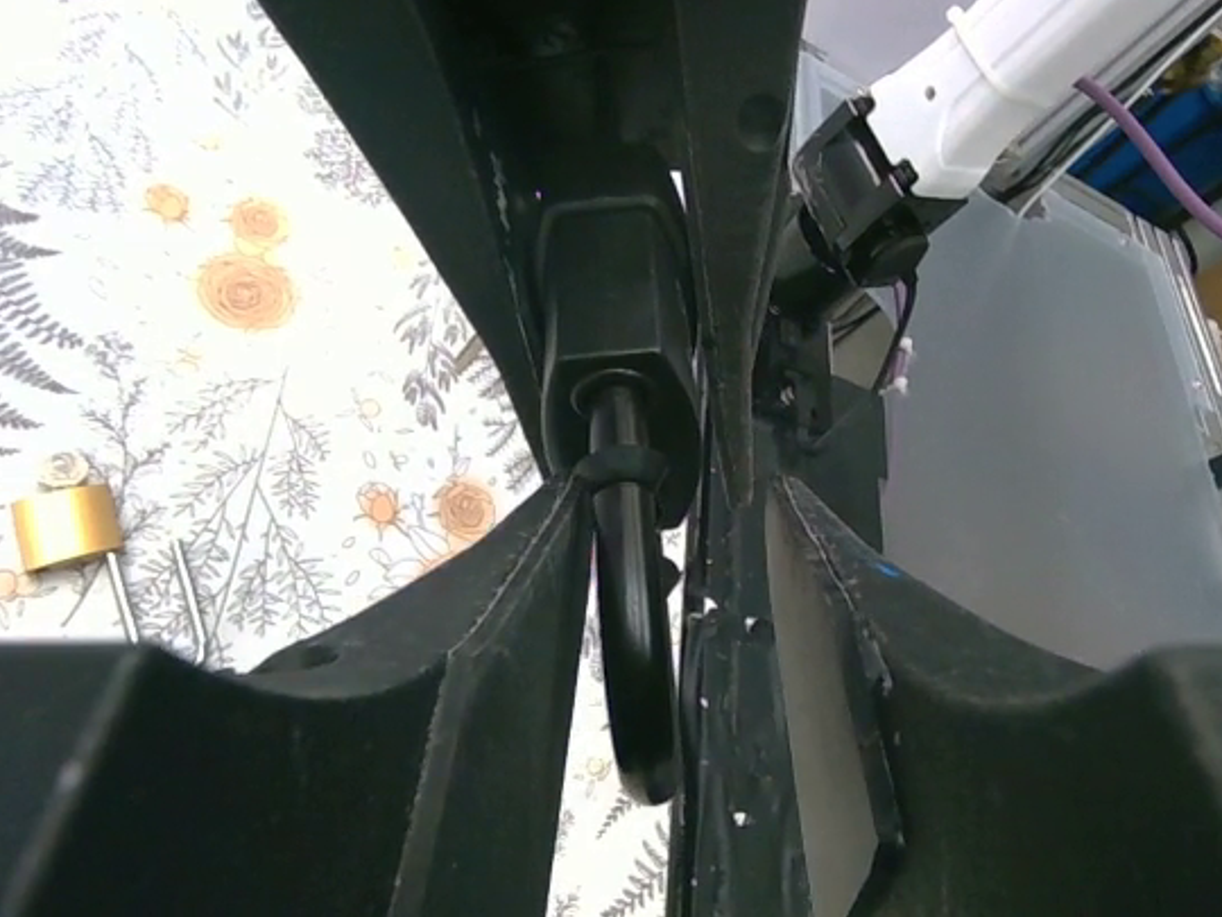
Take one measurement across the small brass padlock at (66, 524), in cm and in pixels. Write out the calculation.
Real span ≈ 2.7 cm
Opposite edges: (58, 489), (75, 562)
Span in pixels = √((75 − 58)² + (562 − 489)²) = 75 px
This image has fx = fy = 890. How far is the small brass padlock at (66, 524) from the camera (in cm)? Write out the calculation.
Distance = focal length × real span / span in pixels = 890 × 2.7 / 75 = 32.0 cm
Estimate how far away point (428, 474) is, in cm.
40.5
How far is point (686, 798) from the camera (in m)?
0.394
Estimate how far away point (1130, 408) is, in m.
0.751
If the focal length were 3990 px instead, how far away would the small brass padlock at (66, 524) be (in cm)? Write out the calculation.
Distance = focal length × real span / span in pixels = 3990 × 2.7 / 75 = 143.6 cm
